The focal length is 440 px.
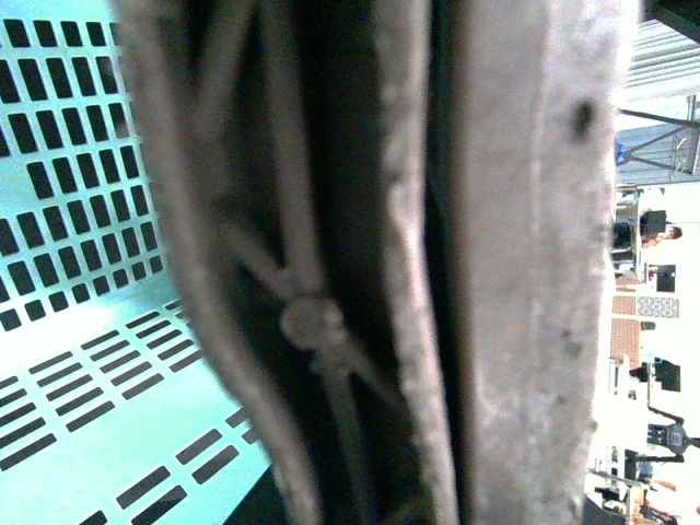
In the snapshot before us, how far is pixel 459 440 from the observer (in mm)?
57

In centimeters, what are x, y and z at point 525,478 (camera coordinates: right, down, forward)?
(2.3, 2.8, 5.7)

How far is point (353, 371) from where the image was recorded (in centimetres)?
5.7

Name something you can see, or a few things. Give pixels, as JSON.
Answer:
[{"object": "blurred brown lattice handle", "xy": [312, 322]}, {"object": "basket", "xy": [77, 362]}]

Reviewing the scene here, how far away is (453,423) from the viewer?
0.057m

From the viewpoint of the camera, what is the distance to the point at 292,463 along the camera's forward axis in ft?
0.195

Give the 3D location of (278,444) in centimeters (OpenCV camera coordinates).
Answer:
(-1.0, 2.4, 5.9)

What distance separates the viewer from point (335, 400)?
0.057 meters

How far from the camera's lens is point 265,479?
0.200ft

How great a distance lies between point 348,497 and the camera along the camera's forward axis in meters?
0.061

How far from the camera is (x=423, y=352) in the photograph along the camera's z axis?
0.172 feet
